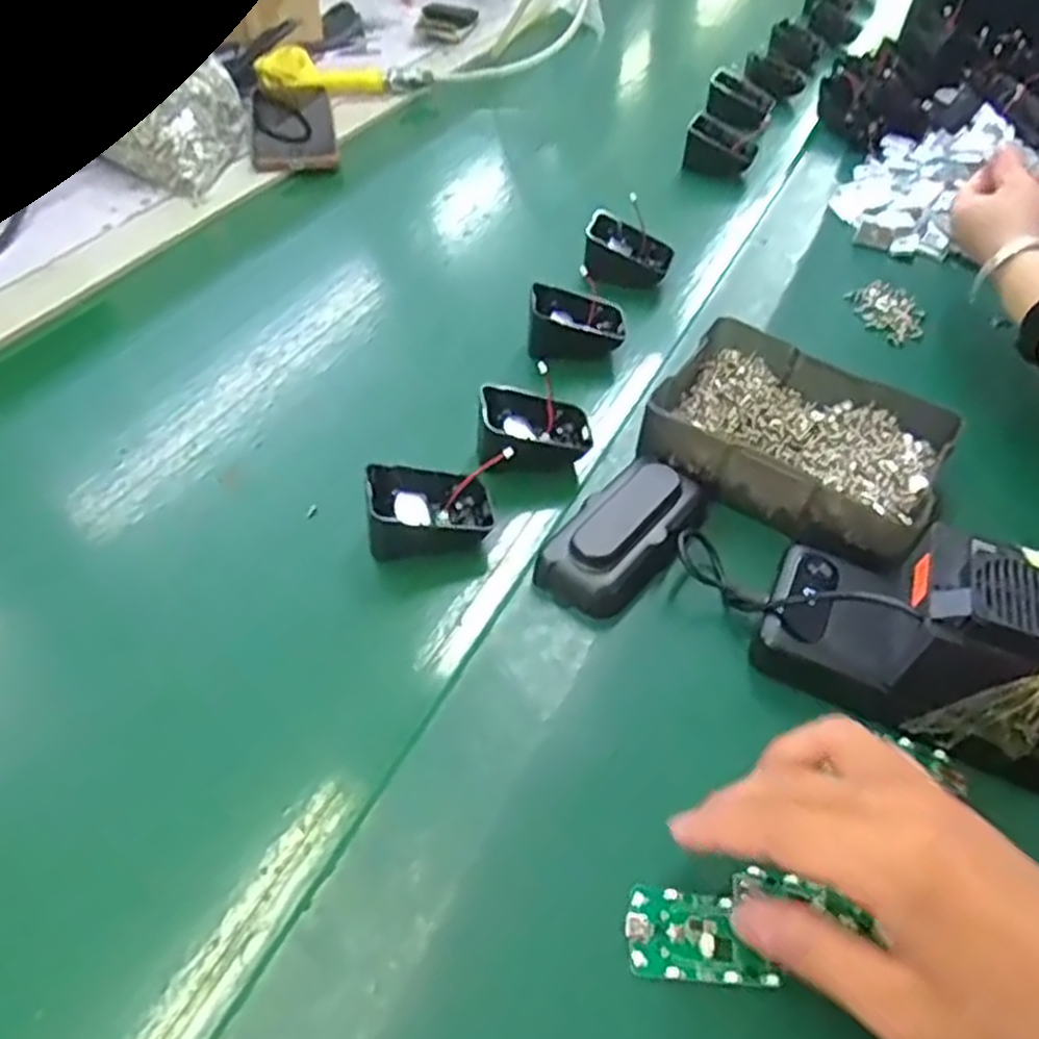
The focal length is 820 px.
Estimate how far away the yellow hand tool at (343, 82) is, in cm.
85.6
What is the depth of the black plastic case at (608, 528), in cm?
43.9
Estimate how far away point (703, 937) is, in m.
0.31
